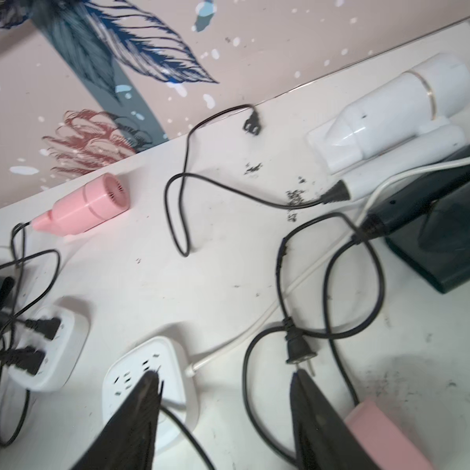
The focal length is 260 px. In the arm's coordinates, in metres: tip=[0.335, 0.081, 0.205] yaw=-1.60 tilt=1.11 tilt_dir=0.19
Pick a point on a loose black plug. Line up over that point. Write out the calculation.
Loose black plug: at (296, 351)
Spot straight below the gripper: (308, 408)
Offset right in the picture ≈ -0.001 m
Offset up in the picture ≈ 0.042 m
Picture right, in the arm's axes = (cos(yaw), sin(yaw)) = (cos(-1.60), sin(-1.60)) = (-0.029, -1.000)
Picture up, in the arm's axes = (-sin(yaw), cos(yaw)) = (1.000, -0.029)
Move = offset right * picture right + offset up * picture up = -0.001 * (-0.029, -1.000) + 0.042 * (1.000, -0.029) = (0.042, 0.000) m
Target = tip + move = (0.335, 0.081) + (0.042, 0.000) = (0.377, 0.081) m
Length of the move = sqrt(0.042^2 + 0.000^2) = 0.042 m
Lined up to begin with (within 0.02 m)? 0.042 >= 0.02, so no
